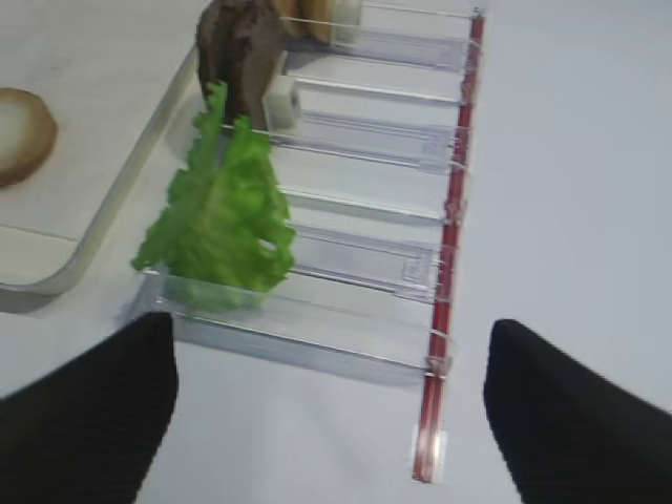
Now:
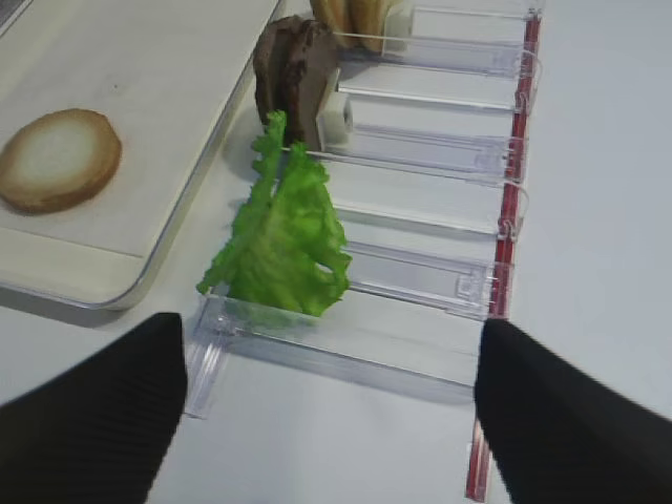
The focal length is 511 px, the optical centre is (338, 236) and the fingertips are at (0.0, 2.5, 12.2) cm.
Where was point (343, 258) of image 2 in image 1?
[287, 233]
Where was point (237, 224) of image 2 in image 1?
[174, 190]
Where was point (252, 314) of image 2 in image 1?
[193, 297]
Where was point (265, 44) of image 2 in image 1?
[208, 19]
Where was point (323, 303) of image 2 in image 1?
[268, 284]
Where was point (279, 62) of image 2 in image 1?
[223, 39]
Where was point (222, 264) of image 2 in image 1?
[157, 234]
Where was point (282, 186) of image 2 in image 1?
[224, 161]
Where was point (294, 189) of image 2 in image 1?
[236, 162]
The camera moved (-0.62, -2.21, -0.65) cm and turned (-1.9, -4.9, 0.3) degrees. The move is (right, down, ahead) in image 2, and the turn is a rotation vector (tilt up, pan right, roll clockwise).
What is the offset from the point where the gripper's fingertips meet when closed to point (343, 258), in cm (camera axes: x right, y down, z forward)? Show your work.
In image 1: (287, 233)
Lens distortion: small
Without the rotation = (287, 233) rotated by (1.9, 4.9, -0.3) degrees = (331, 216)
Disparity in y = 216 - 258 = -42 px
Pixels from centre = 216 - 236 = -20 px
Depth = (focal length · move down - pixels from centre · move ahead) / disparity = (511 · (-2.21) - (-20) · (-0.65)) / (-42) = (-1129.31 - 13) / (-42) = -1142.31 / (-42) = 27.2 cm
Right of the camera = (x - centre x) · depth / focal length = (343 - 338) · 27.2 / 511 = 0.3 cm
Down from the camera = (y - centre y) · depth / focal length = (258 - 236) · 27.2 / 511 = 1.2 cm
Offset = (right, down, depth) - fingertips = (0.3, 1.2, 27.2) - (0.0, 2.5, 12.2) = (0.3, -1.3, 15.0) cm
Between the fingers? no
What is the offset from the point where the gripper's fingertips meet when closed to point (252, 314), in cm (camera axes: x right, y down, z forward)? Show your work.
In image 1: (193, 297)
Lens distortion: small
Without the rotation = (193, 297) rotated by (1.9, 4.9, -0.3) degrees = (240, 279)
Disparity in y = 279 - 314 = -35 px
Pixels from centre = 279 - 236 = 43 px
Depth = (focal length · move down - pixels from centre · move ahead) / disparity = (511 · (-2.21) - 43 · (-0.65)) / (-35) = (-1129.31 - (-27.95)) / (-35) = -1101.36 / (-35) = 31.5 cm
Right of the camera = (x - centre x) · depth / focal length = (252 - 338) · 31.5 / 511 = -5.3 cm
Down from the camera = (y - centre y) · depth / focal length = (314 - 236) · 31.5 / 511 = 4.8 cm
Offset = (right, down, depth) - fingertips = (-5.3, 4.8, 31.5) - (0.0, 2.5, 12.2) = (-5.3, 2.3, 19.3) cm
Between the fingers? no
